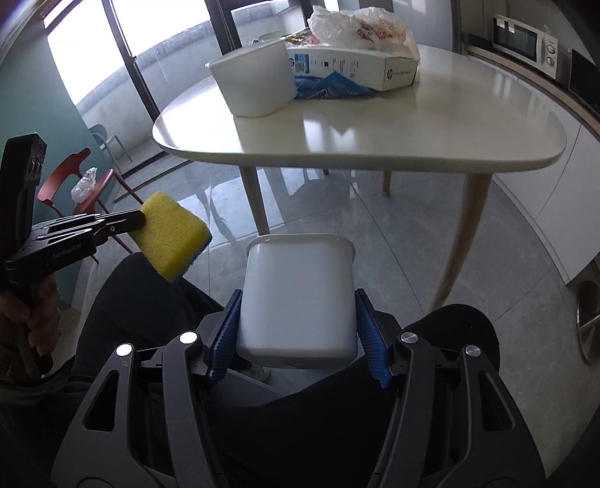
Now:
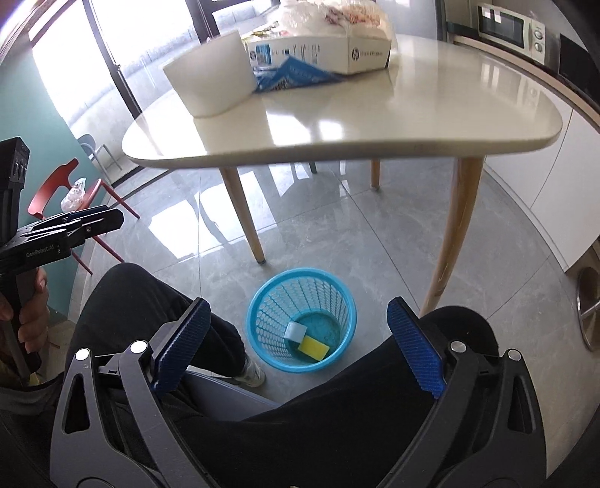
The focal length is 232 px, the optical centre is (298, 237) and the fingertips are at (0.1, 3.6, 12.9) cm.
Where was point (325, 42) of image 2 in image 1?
[363, 60]
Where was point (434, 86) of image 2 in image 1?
[453, 104]
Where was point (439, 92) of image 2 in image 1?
[458, 112]
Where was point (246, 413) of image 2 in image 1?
[261, 401]
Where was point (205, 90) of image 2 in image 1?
[251, 92]
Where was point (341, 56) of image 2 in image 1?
[378, 75]
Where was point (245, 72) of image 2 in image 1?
[289, 79]
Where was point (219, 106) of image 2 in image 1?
[264, 109]
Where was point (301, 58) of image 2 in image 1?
[341, 72]
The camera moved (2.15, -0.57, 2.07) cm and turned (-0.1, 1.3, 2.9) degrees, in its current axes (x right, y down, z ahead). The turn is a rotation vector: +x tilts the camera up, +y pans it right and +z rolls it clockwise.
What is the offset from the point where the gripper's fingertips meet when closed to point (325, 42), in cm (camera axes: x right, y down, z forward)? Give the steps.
In image 1: (363, 60)
Lens distortion: too large to triangulate
Estimated depth ≈ 12.7 cm
Right of the camera ≈ 2.0 cm
Down from the camera ≈ -14.6 cm
Offset = (right, down, depth) - fingertips = (2.0, -14.6, 12.7) - (0.1, 3.6, 12.9) = (1.9, -18.2, -0.2) cm
Between the fingers? no
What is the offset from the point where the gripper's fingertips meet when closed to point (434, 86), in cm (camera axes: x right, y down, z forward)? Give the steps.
In image 1: (453, 104)
Lens distortion: too large to triangulate
Estimated depth ≈ 12.5 cm
Right of the camera ≈ 10.4 cm
Down from the camera ≈ -11.5 cm
Offset = (right, down, depth) - fingertips = (10.4, -11.5, 12.5) - (0.1, 3.6, 12.9) = (10.3, -15.1, -0.4) cm
Between the fingers? no
